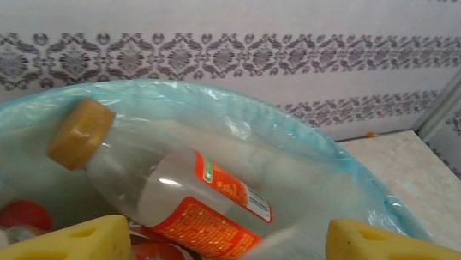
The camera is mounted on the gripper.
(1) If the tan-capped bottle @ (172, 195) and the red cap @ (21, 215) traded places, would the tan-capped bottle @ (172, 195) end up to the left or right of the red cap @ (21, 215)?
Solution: Left
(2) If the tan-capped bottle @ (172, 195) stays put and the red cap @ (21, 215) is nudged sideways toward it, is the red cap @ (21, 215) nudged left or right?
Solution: Right
